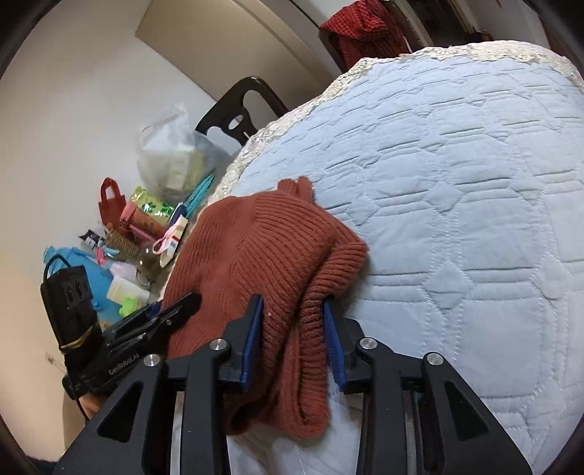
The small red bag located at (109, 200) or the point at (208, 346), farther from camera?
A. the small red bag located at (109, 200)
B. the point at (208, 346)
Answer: A
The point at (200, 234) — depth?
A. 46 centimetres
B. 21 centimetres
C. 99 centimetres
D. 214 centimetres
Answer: B
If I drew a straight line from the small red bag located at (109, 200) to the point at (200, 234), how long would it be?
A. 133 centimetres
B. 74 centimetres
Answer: B
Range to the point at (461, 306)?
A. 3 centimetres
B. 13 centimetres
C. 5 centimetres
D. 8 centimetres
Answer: D
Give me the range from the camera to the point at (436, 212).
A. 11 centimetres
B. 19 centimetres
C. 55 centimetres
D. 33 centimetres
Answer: A
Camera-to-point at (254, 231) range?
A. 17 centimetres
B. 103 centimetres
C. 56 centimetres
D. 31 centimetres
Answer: A
